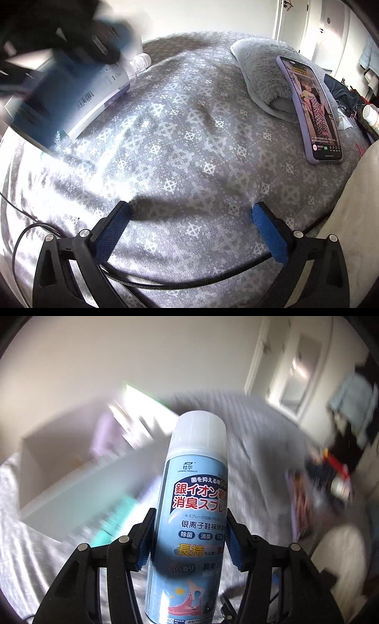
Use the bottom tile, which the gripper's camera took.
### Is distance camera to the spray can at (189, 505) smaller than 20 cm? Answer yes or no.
yes

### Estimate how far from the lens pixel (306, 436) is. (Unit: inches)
About 23.5 in from the camera.

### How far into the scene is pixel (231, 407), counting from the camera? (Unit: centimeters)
The camera is 57.0 cm from pixel (231, 407).

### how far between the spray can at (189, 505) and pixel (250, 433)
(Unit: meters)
That's roughly 0.449 m.

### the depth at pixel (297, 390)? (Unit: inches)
Approximately 32.6 in.

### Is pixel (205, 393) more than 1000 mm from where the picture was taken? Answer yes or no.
no

